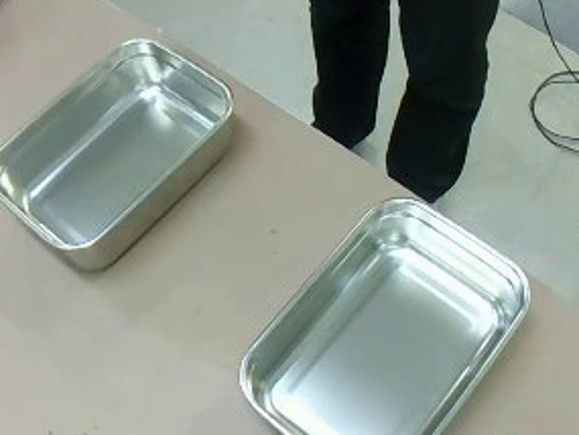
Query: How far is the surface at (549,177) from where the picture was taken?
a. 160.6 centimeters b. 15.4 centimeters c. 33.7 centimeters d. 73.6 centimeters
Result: a.
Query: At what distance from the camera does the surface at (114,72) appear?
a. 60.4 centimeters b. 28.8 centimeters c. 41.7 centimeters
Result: a.
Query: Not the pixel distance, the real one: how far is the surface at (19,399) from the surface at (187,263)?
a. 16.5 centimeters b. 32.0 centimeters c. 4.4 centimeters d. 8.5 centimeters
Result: a.
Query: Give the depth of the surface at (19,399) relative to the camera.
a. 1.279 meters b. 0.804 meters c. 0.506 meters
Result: c.
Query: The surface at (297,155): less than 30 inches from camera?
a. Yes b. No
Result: a.
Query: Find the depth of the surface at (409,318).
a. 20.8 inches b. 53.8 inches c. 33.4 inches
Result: a.
